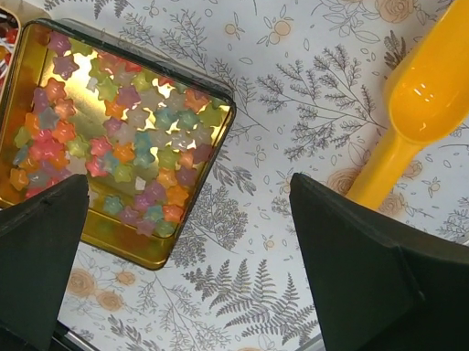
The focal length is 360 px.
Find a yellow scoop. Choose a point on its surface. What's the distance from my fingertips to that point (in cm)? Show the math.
Where the fingertips would meet: pixel (188, 182), depth ~ 14.9 cm
Yellow scoop: pixel (432, 90), depth ~ 27.0 cm
Forward = object depth - fingertip depth = 27.0 - 14.9 = 12.1 cm
Right of the fingertips ~ 18.4 cm
Down from the fingertips ~ -5.4 cm
Distance = sqrt(forward**2 + right**2 + down**2) = sqrt(12.1**2 + 18.4**2 + (-5.4)**2) = 22.7 cm
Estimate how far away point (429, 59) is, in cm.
25.9
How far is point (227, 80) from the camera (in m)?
0.312
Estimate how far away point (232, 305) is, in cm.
38.8
